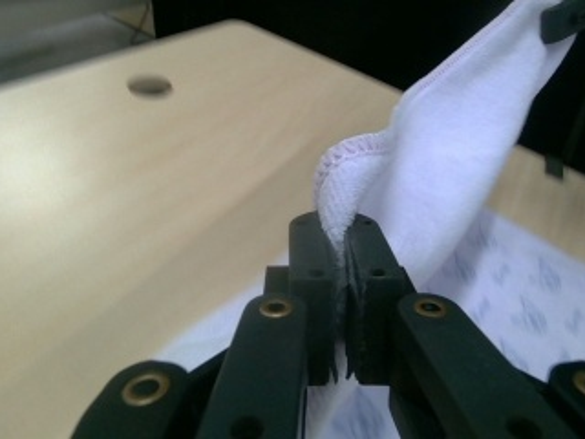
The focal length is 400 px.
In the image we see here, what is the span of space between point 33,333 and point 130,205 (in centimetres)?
12.0

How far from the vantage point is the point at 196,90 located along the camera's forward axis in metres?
0.47

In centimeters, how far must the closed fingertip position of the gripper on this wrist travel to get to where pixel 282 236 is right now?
21.5

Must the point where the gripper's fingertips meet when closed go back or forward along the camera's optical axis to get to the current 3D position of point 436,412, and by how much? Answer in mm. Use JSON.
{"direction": "back", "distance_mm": 59}

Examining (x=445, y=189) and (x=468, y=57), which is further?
(x=468, y=57)

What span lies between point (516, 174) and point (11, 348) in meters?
0.49

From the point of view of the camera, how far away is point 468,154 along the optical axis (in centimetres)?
19.7

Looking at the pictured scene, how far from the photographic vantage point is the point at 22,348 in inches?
9.14

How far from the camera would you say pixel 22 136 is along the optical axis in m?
0.36

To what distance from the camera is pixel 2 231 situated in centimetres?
28.6

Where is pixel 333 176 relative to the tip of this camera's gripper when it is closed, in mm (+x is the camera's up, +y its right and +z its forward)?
(21, 3, 13)

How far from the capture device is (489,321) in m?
0.30

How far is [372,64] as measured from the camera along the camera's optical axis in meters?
1.08

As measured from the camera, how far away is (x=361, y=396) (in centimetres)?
24.5

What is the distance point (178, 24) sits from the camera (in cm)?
131.5

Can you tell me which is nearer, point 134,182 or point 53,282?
point 53,282

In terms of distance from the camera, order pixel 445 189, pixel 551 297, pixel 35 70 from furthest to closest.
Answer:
pixel 35 70 → pixel 551 297 → pixel 445 189

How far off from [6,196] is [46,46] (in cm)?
178.7

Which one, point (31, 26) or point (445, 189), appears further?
point (31, 26)

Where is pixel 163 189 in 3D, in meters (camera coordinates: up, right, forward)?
(0.026, -0.111, 0.343)

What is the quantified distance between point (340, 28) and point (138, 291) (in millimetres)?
1017

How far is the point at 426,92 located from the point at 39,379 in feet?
0.86

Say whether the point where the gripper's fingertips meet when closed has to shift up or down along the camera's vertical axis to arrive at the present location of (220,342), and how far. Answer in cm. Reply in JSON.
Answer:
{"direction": "down", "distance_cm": 7.2}

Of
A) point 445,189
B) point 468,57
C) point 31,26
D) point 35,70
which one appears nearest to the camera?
point 445,189

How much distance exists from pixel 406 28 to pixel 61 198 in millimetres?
936

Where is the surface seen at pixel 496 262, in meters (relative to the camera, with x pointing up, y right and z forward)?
(-0.038, 0.179, 0.347)

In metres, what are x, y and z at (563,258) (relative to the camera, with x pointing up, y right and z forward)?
(-0.036, 0.251, 0.364)
